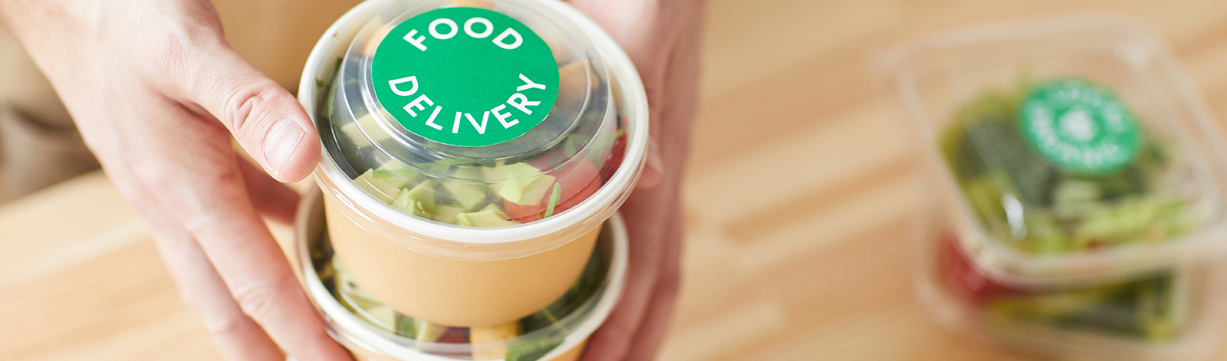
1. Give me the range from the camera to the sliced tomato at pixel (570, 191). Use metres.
0.413 m
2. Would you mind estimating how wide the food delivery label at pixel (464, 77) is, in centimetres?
7.3 cm
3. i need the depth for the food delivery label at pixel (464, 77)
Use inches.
16.3 in
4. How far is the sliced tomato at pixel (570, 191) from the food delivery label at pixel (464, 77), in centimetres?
6.1 cm
